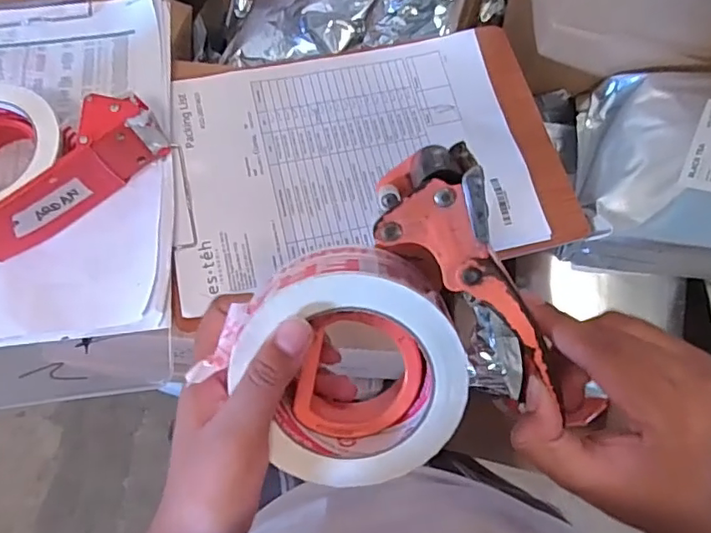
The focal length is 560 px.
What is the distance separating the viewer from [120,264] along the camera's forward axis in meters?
0.427

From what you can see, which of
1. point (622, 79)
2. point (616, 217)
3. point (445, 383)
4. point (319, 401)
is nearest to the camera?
point (445, 383)

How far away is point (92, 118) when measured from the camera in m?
0.401

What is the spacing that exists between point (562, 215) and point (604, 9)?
0.166m

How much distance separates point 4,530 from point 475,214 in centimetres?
149.3

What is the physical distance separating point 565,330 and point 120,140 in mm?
333

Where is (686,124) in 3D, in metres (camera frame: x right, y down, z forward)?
(0.270, -0.116, 0.447)

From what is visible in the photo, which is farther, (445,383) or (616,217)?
(616,217)

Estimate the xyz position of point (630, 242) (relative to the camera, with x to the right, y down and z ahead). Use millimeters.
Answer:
(223, -20, 448)

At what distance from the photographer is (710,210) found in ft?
1.379

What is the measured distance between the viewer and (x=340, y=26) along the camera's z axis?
728mm

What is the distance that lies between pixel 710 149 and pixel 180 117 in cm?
43.1

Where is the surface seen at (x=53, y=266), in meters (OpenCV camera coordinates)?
(-0.231, 0.000, 0.434)

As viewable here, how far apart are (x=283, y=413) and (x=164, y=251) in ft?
0.676

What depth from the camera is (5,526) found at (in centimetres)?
129.5

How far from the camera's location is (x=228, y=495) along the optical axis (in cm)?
24.8

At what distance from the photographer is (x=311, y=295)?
24.7cm

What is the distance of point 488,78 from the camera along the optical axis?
50.0 centimetres

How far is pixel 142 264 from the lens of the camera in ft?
1.393

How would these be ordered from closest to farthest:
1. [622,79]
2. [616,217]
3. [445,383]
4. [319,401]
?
[445,383] < [319,401] < [616,217] < [622,79]

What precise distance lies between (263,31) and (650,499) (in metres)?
0.832

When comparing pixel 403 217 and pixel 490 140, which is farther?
pixel 490 140

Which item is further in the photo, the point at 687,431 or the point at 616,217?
the point at 616,217
